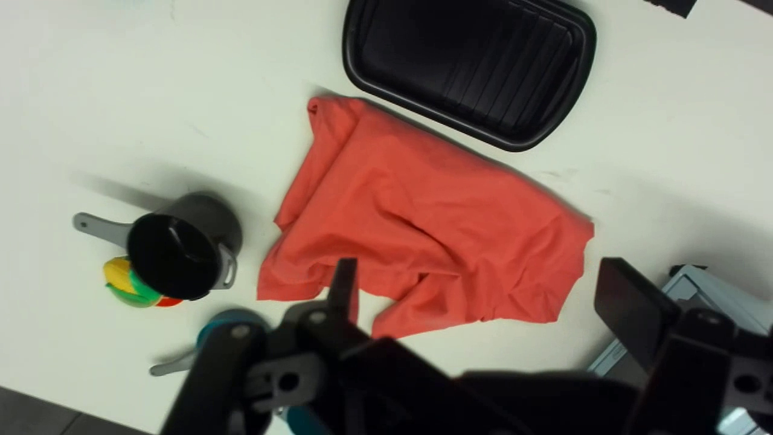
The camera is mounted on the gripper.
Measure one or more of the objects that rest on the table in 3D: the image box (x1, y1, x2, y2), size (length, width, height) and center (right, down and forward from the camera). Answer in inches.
- black cooking pot: [73, 193, 242, 300]; [7.1, 4.8, 3.4]; [-10.7, 1.3, 22.2] in

